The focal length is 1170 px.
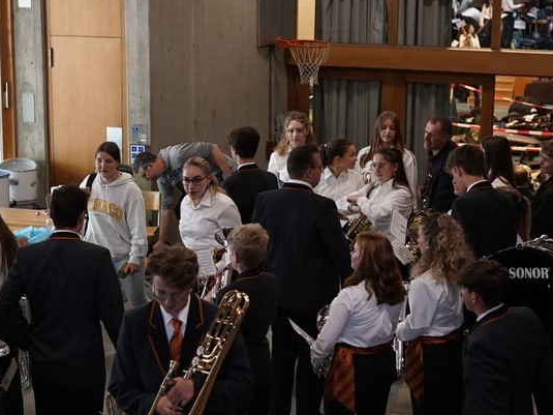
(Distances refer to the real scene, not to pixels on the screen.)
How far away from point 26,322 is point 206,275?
207 cm

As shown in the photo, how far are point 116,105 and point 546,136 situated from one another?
550 cm

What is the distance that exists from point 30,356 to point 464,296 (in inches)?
80.5

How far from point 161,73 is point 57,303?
5.52m

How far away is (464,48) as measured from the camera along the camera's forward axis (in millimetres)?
12298

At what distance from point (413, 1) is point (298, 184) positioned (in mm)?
6117

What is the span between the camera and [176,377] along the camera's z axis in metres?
4.52

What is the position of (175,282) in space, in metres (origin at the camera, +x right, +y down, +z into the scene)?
(-0.40, 0.29, 4.57)

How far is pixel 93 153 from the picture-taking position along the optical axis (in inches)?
424

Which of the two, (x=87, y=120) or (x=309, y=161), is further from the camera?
(x=87, y=120)

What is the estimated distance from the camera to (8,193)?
10.2m

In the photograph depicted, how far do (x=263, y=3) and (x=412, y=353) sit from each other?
21.9 ft

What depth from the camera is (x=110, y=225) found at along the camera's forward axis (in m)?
7.76

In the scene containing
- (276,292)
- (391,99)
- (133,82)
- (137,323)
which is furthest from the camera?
(391,99)

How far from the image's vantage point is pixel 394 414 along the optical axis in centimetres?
754

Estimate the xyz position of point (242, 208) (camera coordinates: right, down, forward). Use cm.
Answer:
(-23, 1, 794)

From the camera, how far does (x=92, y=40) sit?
34.9ft

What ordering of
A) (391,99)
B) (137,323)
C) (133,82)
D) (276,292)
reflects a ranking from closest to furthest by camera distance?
(137,323) < (276,292) < (133,82) < (391,99)

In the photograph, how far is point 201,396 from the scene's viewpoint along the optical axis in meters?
4.37

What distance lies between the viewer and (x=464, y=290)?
5189 millimetres

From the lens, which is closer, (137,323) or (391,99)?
(137,323)

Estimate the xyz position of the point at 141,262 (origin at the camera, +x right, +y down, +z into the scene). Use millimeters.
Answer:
(-905, 366, 7749)

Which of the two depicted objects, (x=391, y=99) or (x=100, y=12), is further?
(x=391, y=99)
